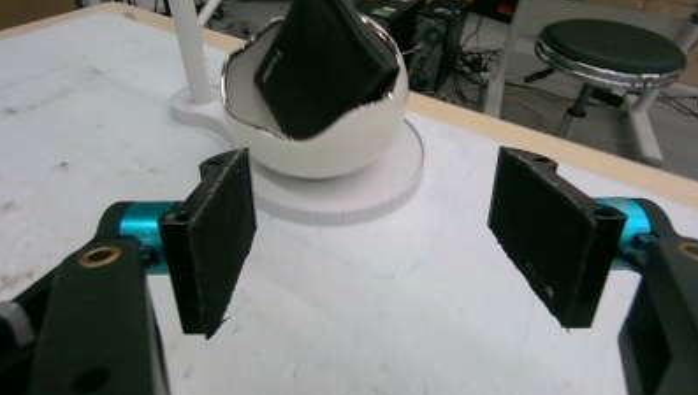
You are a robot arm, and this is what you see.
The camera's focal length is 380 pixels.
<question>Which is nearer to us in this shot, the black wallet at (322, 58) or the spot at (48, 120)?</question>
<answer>the black wallet at (322, 58)</answer>
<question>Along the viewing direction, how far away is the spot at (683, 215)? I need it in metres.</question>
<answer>0.316 metres</answer>
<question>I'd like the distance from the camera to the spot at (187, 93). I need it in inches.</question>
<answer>14.9 inches</answer>
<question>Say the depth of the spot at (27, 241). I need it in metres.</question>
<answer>0.254 metres</answer>
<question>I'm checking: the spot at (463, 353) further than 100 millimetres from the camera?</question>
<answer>yes</answer>
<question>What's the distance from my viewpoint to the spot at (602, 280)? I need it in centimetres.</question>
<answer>7.9 centimetres</answer>
